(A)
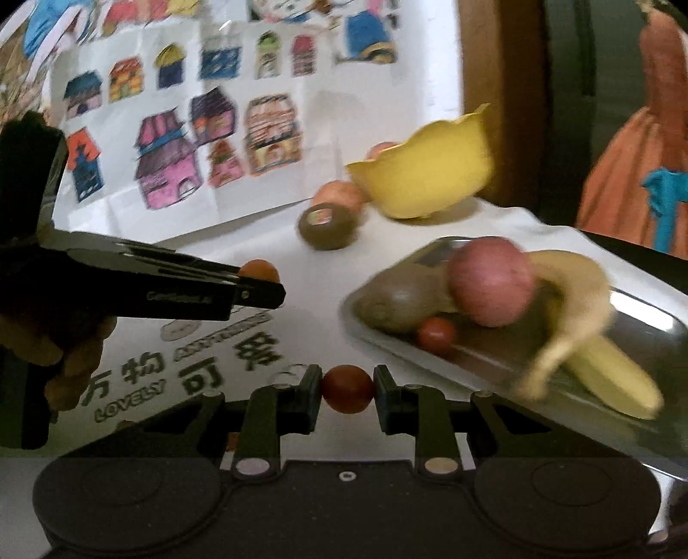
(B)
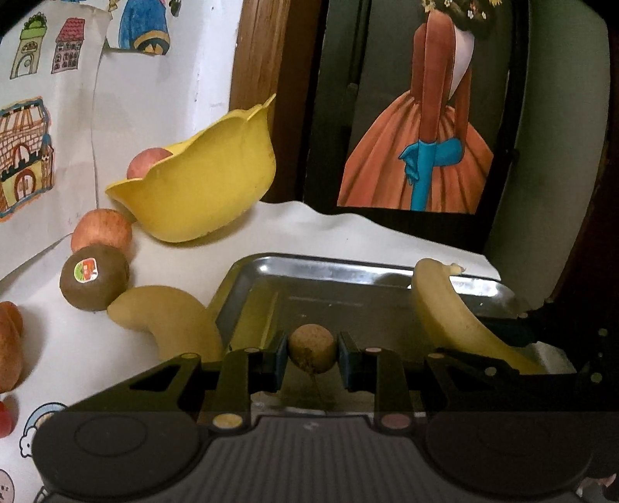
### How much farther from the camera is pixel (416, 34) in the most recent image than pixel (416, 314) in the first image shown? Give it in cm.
31.6

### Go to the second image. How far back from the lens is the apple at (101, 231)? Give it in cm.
20.6

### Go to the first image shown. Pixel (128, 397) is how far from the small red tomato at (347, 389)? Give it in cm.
18.4

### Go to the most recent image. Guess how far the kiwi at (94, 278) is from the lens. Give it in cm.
17.1

